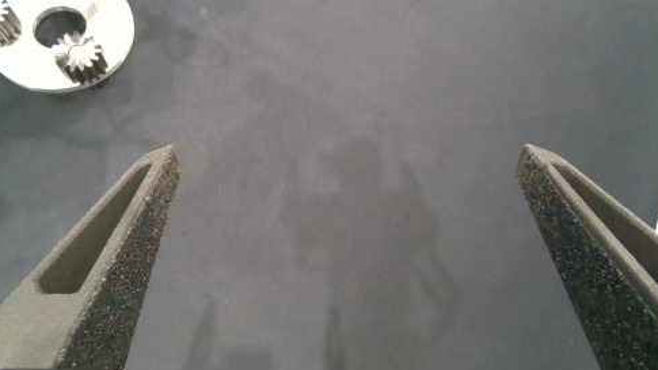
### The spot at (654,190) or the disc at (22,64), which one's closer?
The disc at (22,64)

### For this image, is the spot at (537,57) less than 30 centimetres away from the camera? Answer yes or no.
No

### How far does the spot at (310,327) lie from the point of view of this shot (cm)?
38.5 centimetres

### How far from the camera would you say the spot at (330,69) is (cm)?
46.6 centimetres

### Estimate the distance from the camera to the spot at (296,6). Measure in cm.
48.3 centimetres

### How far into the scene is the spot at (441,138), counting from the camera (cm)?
46.4 centimetres

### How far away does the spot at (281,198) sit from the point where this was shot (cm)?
41.4 centimetres

